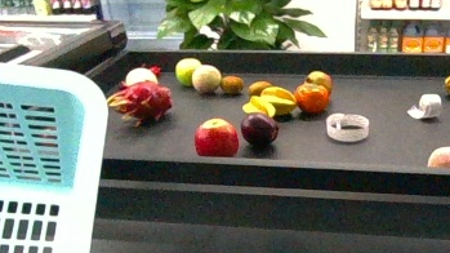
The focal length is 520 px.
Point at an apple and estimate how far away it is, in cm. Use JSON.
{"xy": [215, 136], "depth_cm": 106.8}
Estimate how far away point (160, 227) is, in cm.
89.2
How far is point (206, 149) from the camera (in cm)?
107.2
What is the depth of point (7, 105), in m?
0.40
